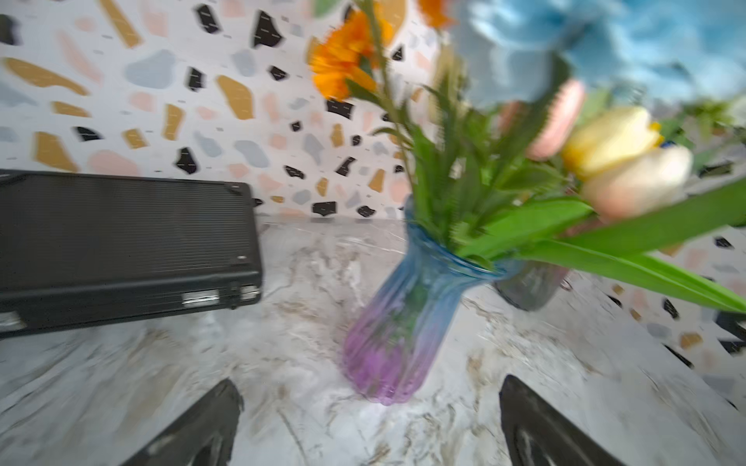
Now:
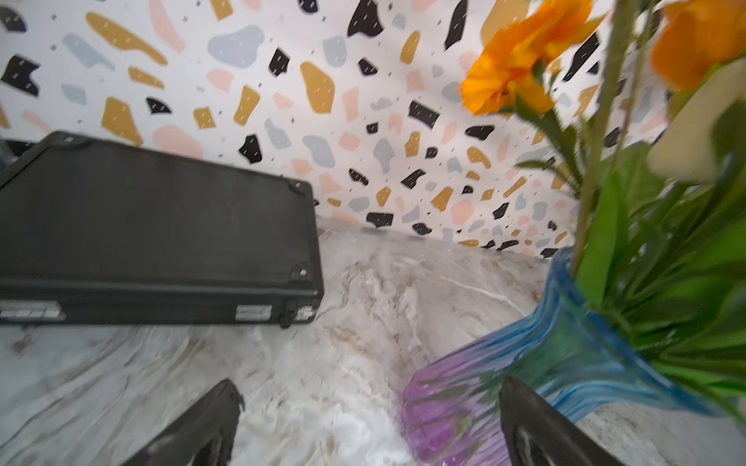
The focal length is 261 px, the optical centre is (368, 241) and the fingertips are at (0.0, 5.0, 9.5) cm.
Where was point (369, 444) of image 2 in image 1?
[316, 386]
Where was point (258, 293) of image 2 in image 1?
[201, 279]
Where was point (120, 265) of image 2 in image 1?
[72, 273]
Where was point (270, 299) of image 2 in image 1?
[214, 283]
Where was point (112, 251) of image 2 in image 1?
[62, 263]
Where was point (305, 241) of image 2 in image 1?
[244, 232]
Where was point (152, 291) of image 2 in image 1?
[105, 290]
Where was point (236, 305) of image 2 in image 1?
[183, 293]
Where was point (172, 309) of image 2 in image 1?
[125, 304]
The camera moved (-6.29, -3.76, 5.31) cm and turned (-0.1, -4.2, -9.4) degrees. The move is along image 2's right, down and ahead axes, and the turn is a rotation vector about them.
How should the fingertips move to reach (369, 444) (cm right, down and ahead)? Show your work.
Same point in image 1: (316, 386)
Lens distortion: small
Without the rotation = (316, 386) rotated by (0.1, 4.2, 9.4) degrees = (313, 375)
Parallax in y = 375 - 444 = -69 px
Pixels from centre = 375 - 241 = 134 px
Depth = (focal length · move down - pixels from centre · move ahead) / parallax = (261 · (-3.76) - 134 · 5.31) / (-69) = (-981.36 - 711.54) / (-69) = -1692.9 / (-69) = 24.5 cm
Right of the camera ≈ 0.1 cm
Down from the camera ≈ 17.8 cm
From the fingertips = (right, down, depth) - fingertips = (0.1, 17.8, 24.5) - (0.0, 5.0, 9.5) = (0.1, 12.8, 15.0) cm
If I closed now, would that point be between the fingertips? no
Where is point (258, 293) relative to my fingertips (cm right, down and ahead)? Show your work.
Same point in image 1: (201, 279)
Lens distortion: small
Without the rotation = (201, 279) rotated by (0.1, 4.2, 9.4) degrees = (223, 252)
Parallax in y = 252 - 293 = -41 px
Pixels from centre = 252 - 241 = 11 px
Depth = (focal length · move down - pixels from centre · move ahead) / parallax = (261 · (-3.76) - 11 · 5.31) / (-41) = (-981.36 - 58.41) / (-41) = -1039.77 / (-41) = 25.4 cm
Right of the camera ≈ -10.7 cm
Down from the camera ≈ 4.7 cm
From the fingertips = (right, down, depth) - fingertips = (-10.7, 4.7, 25.4) - (0.0, 5.0, 9.5) = (-10.7, -0.3, 15.9) cm
If I closed now, would that point be between the fingertips? no
